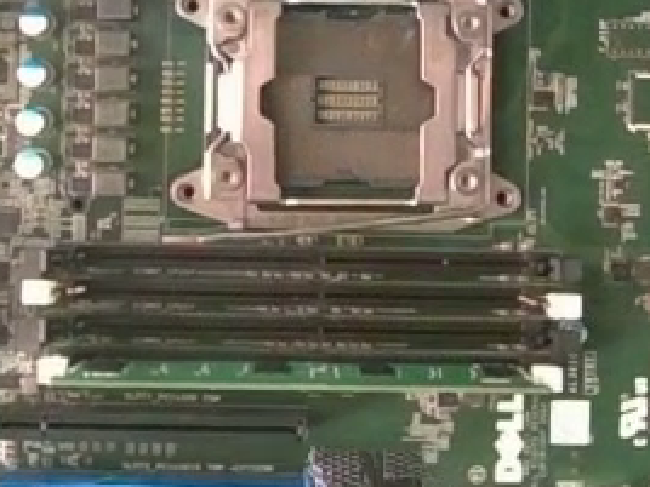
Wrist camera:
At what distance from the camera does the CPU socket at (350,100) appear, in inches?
11.1 in.
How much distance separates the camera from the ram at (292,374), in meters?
0.277 m.
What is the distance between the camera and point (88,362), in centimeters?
28.0 cm.
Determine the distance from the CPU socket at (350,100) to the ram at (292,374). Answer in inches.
3.2 in.
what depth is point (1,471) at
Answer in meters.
0.295 m.
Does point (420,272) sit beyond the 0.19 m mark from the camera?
Yes.
